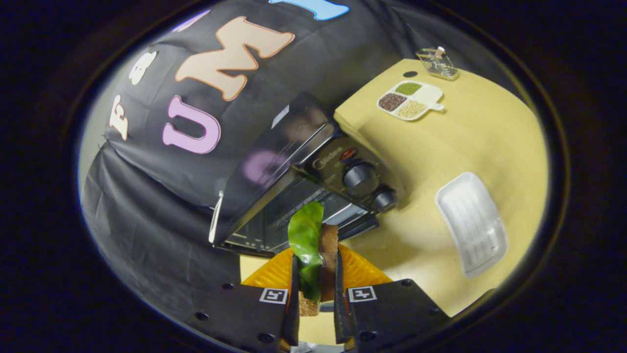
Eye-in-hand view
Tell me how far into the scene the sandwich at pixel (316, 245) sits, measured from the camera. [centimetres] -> 11 centimetres
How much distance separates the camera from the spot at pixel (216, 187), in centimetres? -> 77 centimetres
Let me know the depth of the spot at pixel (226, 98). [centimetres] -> 44 centimetres
